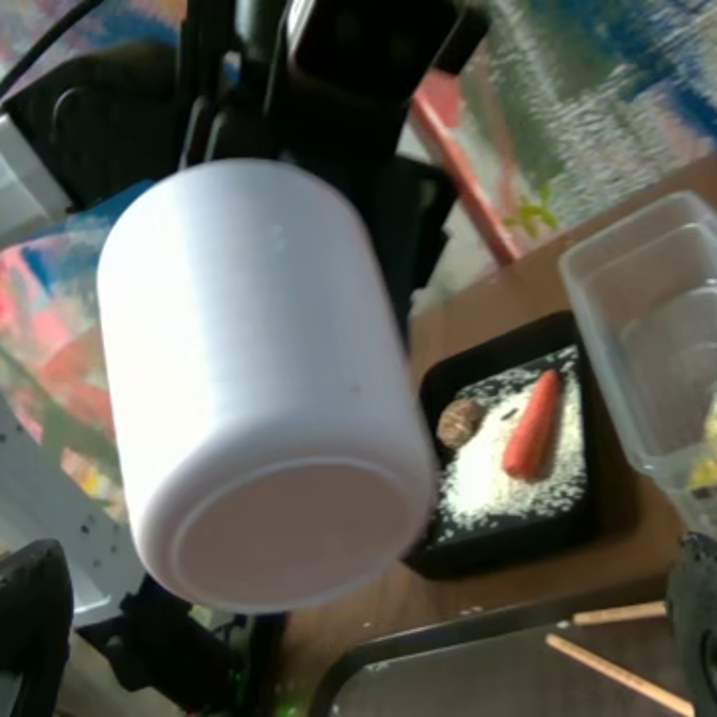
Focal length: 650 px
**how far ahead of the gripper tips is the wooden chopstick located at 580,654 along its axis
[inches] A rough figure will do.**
about 9 in

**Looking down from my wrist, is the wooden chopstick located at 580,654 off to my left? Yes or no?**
no

